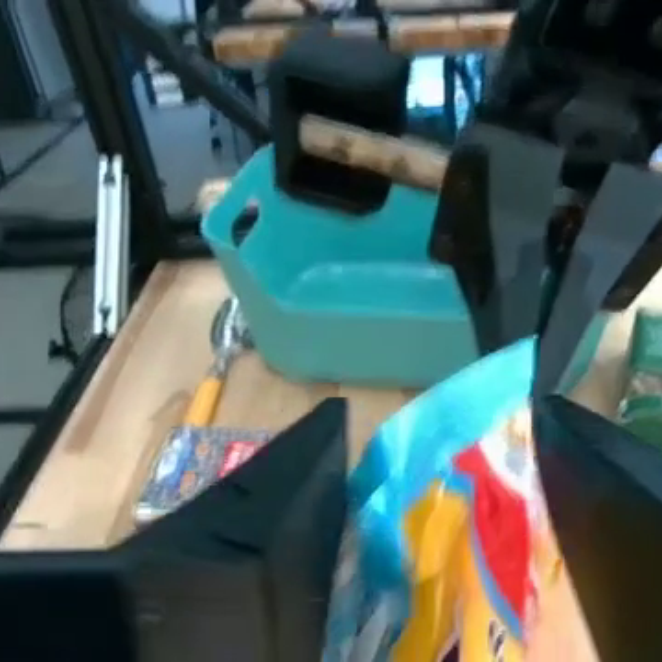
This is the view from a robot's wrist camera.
1. gap between jaw tips and the blue-and-yellow noodle packet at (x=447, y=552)? Report lengths in mm.
23
